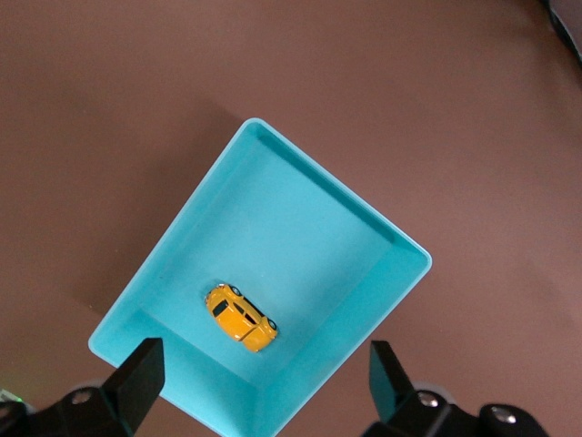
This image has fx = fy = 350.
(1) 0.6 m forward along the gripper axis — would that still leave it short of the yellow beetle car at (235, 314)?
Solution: No.
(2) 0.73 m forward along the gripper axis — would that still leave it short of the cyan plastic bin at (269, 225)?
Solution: No.
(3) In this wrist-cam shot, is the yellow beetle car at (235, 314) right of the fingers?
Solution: No.
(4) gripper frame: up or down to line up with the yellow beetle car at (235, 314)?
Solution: down
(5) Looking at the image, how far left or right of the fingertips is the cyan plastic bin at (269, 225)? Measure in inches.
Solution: 0.7 to the left
